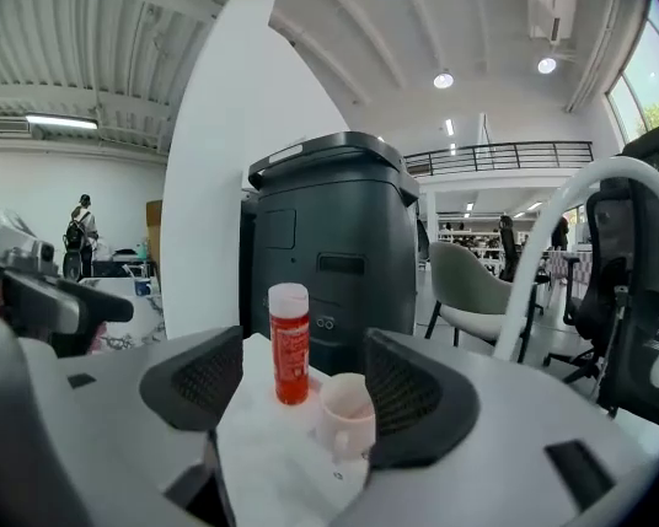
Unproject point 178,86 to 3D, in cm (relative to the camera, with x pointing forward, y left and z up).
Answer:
(107.5, 156.8, 188.0)

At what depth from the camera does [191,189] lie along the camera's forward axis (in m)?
0.44

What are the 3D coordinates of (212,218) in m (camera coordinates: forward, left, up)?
(0.501, 0.365, 0.138)

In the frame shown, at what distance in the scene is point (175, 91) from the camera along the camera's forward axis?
1.16 m

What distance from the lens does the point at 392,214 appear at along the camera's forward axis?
43.8 cm

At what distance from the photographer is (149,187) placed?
7.559 feet

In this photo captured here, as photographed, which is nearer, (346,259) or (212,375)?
(212,375)

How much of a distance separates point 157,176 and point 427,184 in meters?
6.23

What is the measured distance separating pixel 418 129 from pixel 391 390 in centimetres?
599.8

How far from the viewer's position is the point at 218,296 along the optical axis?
54.7cm

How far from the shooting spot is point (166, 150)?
219.6 cm

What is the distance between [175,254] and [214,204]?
0.20 meters

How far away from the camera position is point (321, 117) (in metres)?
2.01

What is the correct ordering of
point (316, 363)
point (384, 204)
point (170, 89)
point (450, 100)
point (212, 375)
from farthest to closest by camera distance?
point (450, 100), point (170, 89), point (316, 363), point (384, 204), point (212, 375)

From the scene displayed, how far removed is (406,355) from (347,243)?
387 millimetres

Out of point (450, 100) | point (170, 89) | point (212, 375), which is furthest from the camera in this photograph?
point (450, 100)

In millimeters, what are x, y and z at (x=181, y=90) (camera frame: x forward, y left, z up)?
(1097, 1524, 1819)

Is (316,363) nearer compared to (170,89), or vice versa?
(316,363)

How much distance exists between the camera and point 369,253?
433 millimetres

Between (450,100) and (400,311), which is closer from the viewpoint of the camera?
(400,311)

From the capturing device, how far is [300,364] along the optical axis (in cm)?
26.5

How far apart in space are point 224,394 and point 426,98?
20.213 feet

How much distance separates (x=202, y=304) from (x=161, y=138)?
3.31 metres
